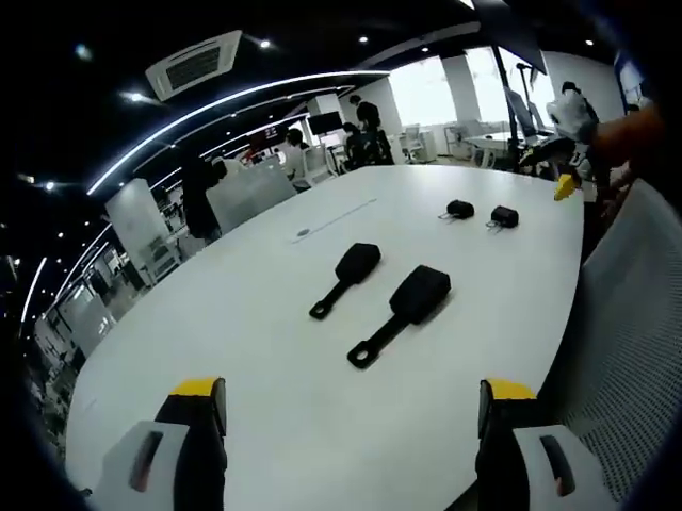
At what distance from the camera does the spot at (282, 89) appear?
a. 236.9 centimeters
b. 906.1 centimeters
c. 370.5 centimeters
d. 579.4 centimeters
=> c. 370.5 centimeters
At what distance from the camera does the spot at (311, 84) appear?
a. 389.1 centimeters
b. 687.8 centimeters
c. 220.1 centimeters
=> a. 389.1 centimeters
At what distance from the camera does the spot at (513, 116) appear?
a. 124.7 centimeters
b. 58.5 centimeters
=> b. 58.5 centimeters
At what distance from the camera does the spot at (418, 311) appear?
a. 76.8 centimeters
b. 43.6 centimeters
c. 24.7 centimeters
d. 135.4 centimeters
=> c. 24.7 centimeters
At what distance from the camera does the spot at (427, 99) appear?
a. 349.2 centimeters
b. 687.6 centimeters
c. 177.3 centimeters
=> a. 349.2 centimeters
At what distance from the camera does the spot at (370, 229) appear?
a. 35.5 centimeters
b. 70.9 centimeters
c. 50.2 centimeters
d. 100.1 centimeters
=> c. 50.2 centimeters
